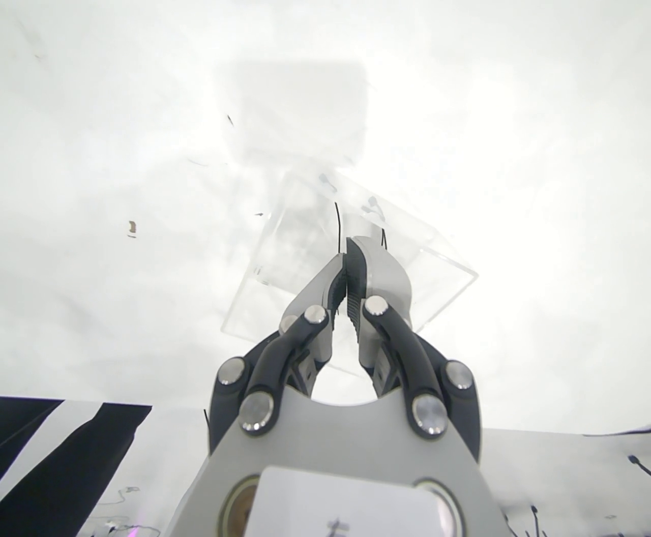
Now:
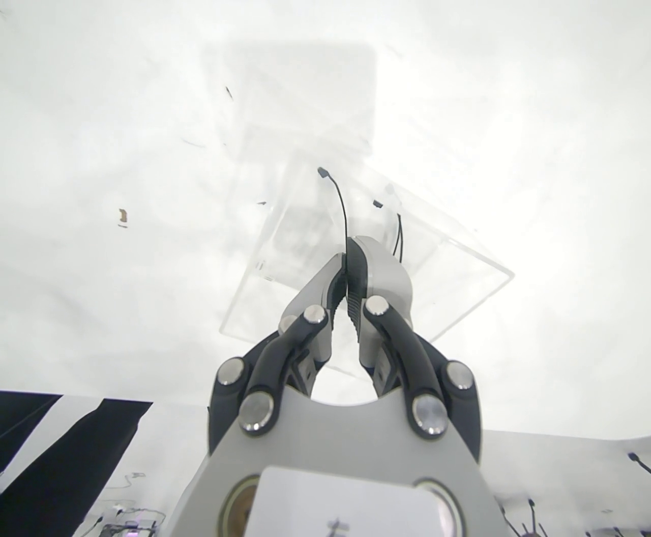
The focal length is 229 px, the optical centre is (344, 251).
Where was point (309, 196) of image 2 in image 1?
[303, 206]
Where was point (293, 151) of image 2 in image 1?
[287, 169]
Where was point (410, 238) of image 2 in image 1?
[393, 244]
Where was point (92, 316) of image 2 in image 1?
[98, 321]
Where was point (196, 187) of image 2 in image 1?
[200, 200]
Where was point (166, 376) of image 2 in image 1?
[166, 379]
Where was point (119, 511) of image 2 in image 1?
[111, 529]
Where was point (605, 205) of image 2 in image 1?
[566, 212]
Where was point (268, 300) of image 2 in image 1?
[265, 303]
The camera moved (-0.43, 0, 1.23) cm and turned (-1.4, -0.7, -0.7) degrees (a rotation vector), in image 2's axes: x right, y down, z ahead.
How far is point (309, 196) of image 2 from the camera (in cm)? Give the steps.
Same point in image 1: (303, 206)
Lens distortion: small
Without the rotation = (303, 206) rotated by (1.4, 0.7, 0.7) degrees = (306, 200)
Parallax in y = 200 - 196 = 4 px, too small to triangulate
Depth ≈ 11.4 cm
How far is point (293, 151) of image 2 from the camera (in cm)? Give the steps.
Same point in image 1: (287, 169)
Lens distortion: small
Without the rotation = (287, 169) rotated by (1.4, 0.7, 0.7) degrees = (291, 162)
Parallax in y = 162 - 151 = 11 px
Pixels from centre = 162 - 251 = -89 px
Depth = (focal length * move down - pixels from centre * move ahead) / parallax = (229 * 0 - (-89) * 1.23) / 11 = (0 - (-109.47)) / 11 = 109.47 / 11 = 10.0 cm
